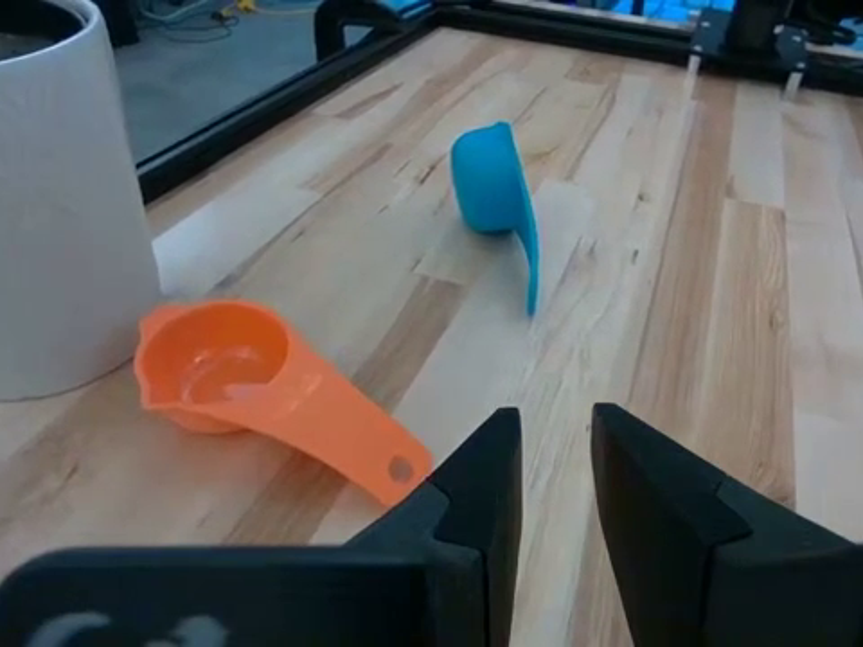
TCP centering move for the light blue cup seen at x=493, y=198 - 1.6 cm left, 1.1 cm up
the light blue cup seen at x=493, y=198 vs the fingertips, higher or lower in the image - higher
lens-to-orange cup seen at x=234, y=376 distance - 26.2 cm
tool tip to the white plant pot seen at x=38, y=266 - 22.7 cm
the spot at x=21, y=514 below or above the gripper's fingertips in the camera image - below
